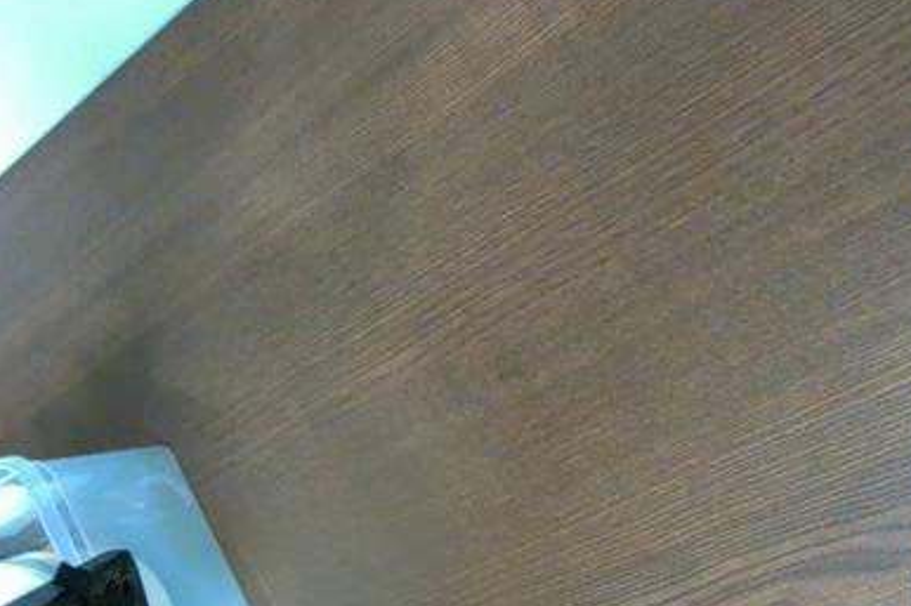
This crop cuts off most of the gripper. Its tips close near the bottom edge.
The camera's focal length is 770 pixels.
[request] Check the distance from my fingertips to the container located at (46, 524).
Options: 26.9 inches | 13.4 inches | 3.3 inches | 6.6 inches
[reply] 13.4 inches
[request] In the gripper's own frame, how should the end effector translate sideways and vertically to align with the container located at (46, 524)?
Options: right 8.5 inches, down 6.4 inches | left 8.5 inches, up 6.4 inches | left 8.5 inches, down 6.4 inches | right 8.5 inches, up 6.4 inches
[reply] left 8.5 inches, down 6.4 inches
